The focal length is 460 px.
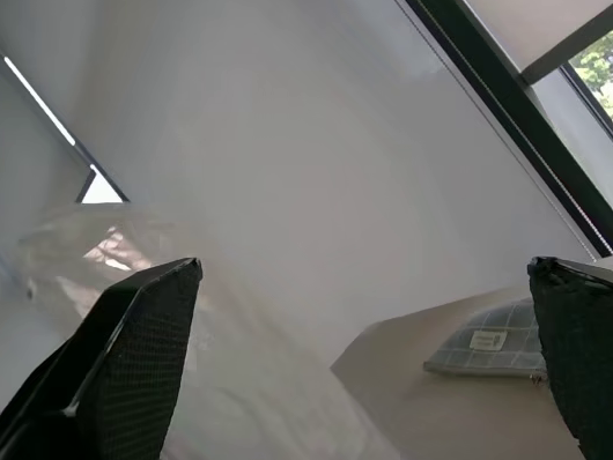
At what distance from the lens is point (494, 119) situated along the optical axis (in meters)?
0.795

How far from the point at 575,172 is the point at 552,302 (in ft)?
2.537

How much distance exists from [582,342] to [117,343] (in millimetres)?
78

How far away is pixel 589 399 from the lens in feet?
0.255

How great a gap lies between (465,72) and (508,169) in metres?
0.189

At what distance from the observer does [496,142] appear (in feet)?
2.642

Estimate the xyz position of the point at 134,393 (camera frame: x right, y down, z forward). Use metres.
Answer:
(-0.026, 0.025, 0.070)

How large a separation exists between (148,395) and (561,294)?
7.8 cm

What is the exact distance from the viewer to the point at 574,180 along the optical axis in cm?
74.9

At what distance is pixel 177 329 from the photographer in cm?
8.9

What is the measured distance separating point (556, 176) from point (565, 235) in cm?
10.5

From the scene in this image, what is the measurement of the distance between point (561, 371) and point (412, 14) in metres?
0.853

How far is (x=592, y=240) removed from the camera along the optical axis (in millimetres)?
745

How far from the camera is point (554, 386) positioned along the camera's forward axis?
0.091m

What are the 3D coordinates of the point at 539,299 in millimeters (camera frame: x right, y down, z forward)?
(51, 15, 98)

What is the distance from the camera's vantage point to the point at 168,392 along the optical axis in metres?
0.080

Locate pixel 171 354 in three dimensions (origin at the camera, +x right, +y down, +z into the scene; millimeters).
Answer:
(-24, 23, 84)

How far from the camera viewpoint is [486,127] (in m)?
0.812
